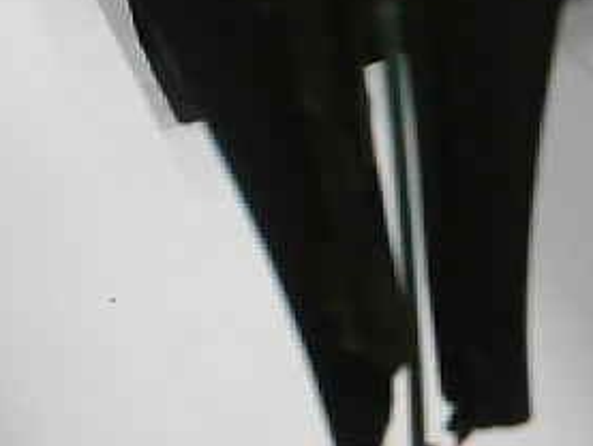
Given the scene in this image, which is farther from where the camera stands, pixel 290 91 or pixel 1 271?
pixel 1 271

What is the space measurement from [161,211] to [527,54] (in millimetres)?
296

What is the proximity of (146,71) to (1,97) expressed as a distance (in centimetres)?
5.4

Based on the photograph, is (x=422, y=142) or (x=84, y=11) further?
(x=84, y=11)

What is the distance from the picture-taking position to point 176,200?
1.223 feet

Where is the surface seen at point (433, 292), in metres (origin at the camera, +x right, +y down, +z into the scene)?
(0.012, 0.006, 0.092)

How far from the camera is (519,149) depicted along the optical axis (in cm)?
8.3

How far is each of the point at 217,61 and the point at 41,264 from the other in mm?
288

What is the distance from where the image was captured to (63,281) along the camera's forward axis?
0.353 metres

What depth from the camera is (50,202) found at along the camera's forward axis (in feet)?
1.234

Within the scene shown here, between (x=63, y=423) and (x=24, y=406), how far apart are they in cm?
1.4

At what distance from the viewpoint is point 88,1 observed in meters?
0.446

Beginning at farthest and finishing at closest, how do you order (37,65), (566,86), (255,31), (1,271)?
1. (37,65)
2. (566,86)
3. (1,271)
4. (255,31)

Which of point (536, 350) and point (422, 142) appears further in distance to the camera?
point (536, 350)

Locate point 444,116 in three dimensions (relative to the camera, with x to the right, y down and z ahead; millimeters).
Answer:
(12, -8, 83)

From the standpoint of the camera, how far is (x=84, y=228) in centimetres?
36.7

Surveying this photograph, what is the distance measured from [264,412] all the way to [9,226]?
116 millimetres

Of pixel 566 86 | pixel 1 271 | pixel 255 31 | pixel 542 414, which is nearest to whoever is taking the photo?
pixel 255 31

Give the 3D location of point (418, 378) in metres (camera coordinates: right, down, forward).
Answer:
(0.011, 0.014, 0.092)

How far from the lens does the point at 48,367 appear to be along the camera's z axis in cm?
33.2

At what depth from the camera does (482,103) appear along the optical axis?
8.2 cm

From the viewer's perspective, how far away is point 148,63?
0.417 m
